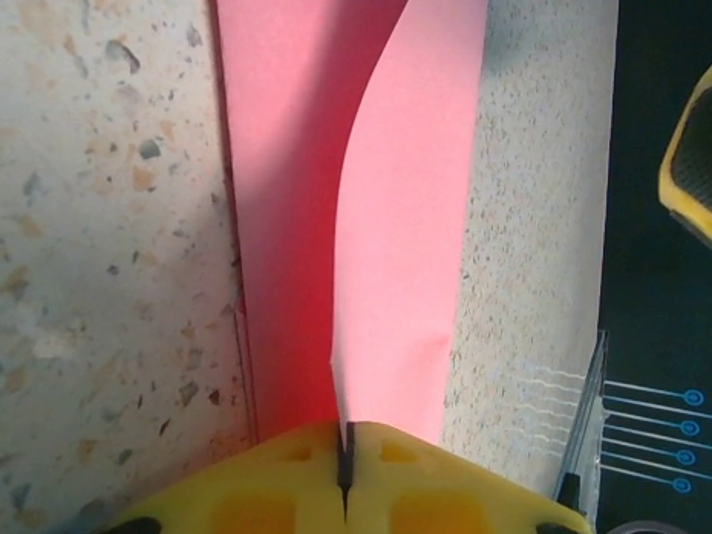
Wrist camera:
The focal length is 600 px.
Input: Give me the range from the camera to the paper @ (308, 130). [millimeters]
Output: 92
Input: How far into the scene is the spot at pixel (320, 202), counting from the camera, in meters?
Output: 0.098
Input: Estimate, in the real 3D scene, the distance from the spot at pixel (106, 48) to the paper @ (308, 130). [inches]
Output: 1.5
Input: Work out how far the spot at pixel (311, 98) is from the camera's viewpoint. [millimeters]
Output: 91
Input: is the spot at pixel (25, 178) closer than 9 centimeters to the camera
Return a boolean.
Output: true
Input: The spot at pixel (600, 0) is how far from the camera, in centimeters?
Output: 37.6
